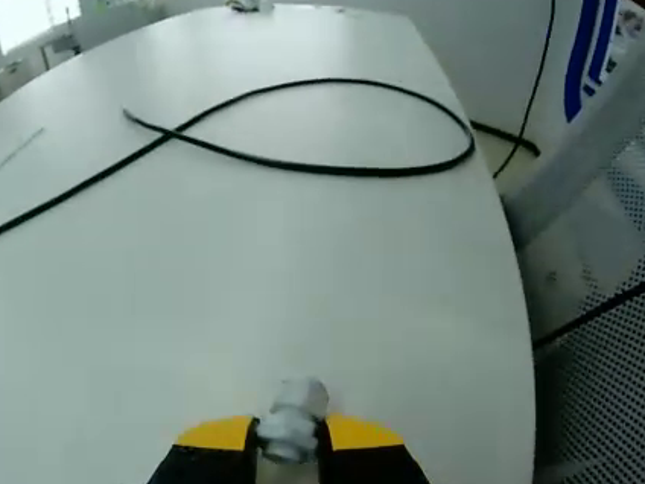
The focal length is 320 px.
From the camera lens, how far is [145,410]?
4.35 inches

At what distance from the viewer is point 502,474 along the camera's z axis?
0.333ft

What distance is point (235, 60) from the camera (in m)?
0.465

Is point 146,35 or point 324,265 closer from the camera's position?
point 324,265

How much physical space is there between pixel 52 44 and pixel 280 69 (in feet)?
9.522

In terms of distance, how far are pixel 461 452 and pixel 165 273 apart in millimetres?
176

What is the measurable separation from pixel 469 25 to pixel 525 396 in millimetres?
2220

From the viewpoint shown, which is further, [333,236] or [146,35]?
[146,35]

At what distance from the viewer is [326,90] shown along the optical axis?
0.365m

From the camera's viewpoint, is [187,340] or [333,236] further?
[333,236]

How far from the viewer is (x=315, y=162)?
0.810 feet

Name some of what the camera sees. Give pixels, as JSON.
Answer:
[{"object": "small white cable gland", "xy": [292, 419]}]

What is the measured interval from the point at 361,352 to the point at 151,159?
0.228 metres

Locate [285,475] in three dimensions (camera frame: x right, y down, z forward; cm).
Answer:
(-1.2, 9.0, 10.1)

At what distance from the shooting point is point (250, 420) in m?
0.096

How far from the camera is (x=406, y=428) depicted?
118 millimetres

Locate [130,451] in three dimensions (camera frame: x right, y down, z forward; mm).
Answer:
(-79, 87, 96)

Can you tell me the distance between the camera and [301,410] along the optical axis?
0.097 metres
